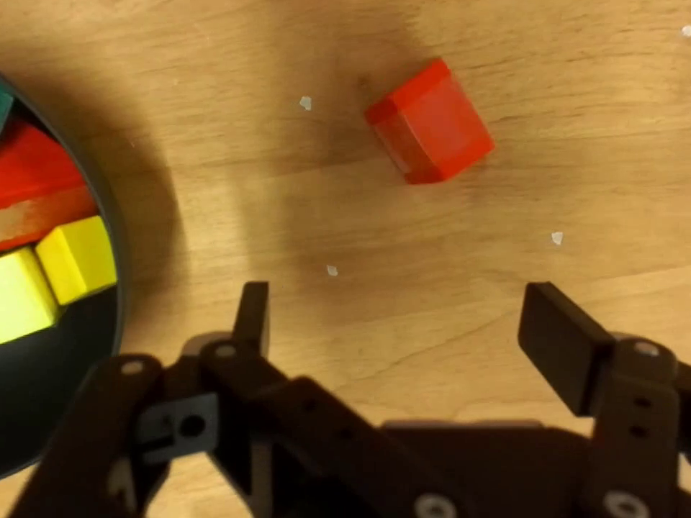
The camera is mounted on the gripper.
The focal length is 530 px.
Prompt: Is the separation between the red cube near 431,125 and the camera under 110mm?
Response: No

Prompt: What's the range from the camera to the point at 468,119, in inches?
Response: 7.9in

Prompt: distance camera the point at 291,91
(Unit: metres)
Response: 0.227m

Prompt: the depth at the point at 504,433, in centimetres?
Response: 9.6cm

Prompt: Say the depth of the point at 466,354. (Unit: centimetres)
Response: 26.4cm

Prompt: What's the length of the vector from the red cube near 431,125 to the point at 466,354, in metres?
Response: 0.119m

